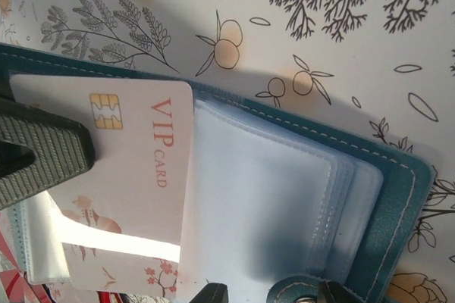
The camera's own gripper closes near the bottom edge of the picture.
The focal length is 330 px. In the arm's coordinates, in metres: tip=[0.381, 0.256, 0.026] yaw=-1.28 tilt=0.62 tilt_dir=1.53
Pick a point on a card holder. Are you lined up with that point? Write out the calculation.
Card holder: pixel (4, 60)
Spot straight below the gripper: (279, 297)
Offset right in the image: about -0.094 m
Offset up in the image: about 0.072 m
Image right, in the arm's axes = (cos(yaw), sin(yaw)) = (cos(-1.28), sin(-1.28)) = (0.287, -0.958)
Image up, in the arm's axes = (-sin(yaw), cos(yaw)) = (0.958, 0.287)
Move = offset right * image right + offset up * image up = -0.094 * (0.287, -0.958) + 0.072 * (0.958, 0.287) = (0.042, 0.111) m
Goal = tip + move = (0.381, 0.256) + (0.042, 0.111) = (0.423, 0.367) m
Length of the move = sqrt(0.042^2 + 0.111^2) = 0.119 m
Lined up (within 0.02 m)? 0.119 >= 0.02, so no
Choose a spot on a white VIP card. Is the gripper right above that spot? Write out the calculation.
White VIP card: pixel (123, 199)
Spot straight below the gripper: (279, 297)
Offset right in the image: about -0.061 m
Offset up in the image: about 0.023 m
Image right, in the arm's axes = (cos(yaw), sin(yaw)) = (cos(-1.28), sin(-1.28)) = (0.287, -0.958)
Image up, in the arm's axes = (-sin(yaw), cos(yaw)) = (0.958, 0.287)
Move = offset right * image right + offset up * image up = -0.061 * (0.287, -0.958) + 0.023 * (0.958, 0.287) = (0.005, 0.065) m
Goal = tip + move = (0.381, 0.256) + (0.005, 0.065) = (0.386, 0.321) m
Length of the move = sqrt(0.005^2 + 0.065^2) = 0.065 m
Lined up (within 0.02 m)? 0.065 >= 0.02, so no
